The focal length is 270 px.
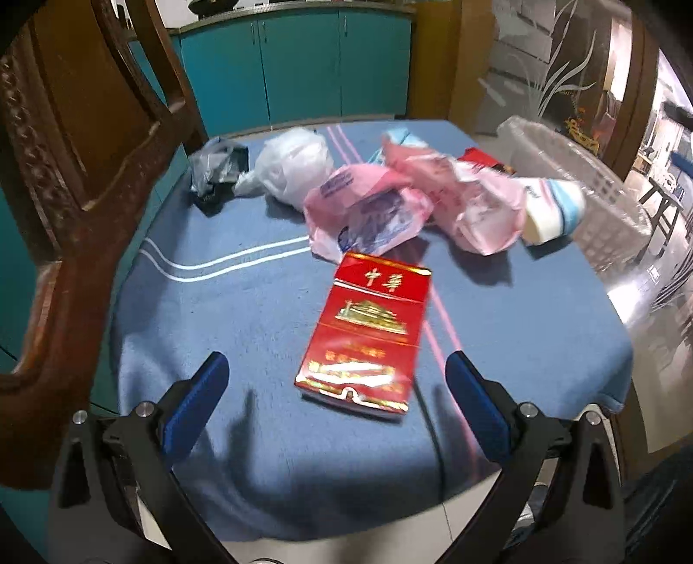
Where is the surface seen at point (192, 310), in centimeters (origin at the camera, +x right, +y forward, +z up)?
(-10.9, 16.6, -2.1)

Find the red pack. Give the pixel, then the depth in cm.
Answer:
(368, 330), 13.6 cm

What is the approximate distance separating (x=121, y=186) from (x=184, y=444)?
0.161 meters

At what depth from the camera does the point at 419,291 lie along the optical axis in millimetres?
150

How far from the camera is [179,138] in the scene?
209 millimetres

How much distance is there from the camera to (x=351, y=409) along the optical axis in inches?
5.14

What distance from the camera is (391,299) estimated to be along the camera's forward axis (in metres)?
0.147

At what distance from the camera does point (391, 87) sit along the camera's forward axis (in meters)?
1.266

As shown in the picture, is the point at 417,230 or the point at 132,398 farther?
the point at 417,230

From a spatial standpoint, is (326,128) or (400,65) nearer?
(326,128)

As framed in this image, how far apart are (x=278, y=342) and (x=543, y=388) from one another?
6.91 inches

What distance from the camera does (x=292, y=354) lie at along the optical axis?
15.0 cm

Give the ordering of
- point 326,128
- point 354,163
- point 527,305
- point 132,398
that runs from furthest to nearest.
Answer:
point 326,128
point 354,163
point 527,305
point 132,398

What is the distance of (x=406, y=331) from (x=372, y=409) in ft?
0.144

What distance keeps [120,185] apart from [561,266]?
35.9 centimetres

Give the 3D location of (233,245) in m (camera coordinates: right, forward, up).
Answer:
(-0.092, 0.204, 0.030)

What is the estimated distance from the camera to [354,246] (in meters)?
0.182

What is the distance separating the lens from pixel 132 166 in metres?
0.132
